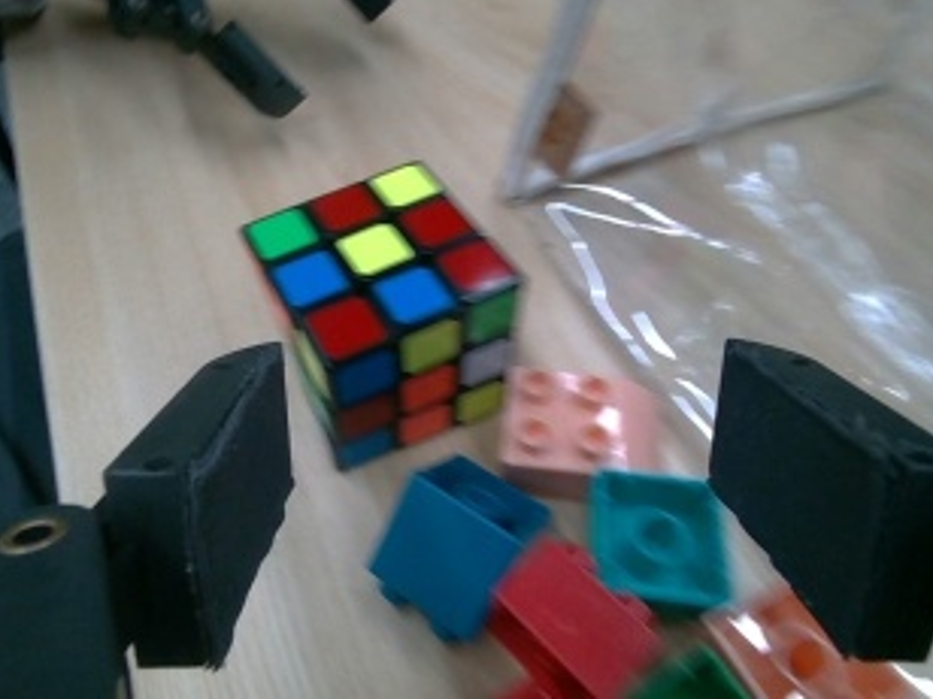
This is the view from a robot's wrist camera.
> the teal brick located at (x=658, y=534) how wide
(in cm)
approximately 3.3 cm
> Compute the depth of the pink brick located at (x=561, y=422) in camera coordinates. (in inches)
approximately 7.1 in
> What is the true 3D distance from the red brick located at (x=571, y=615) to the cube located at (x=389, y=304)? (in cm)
approximately 8.1 cm
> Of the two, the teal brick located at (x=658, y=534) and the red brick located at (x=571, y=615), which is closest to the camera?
the red brick
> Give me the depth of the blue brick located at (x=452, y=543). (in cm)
approximately 15.6 cm
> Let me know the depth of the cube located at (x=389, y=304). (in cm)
approximately 16.0 cm
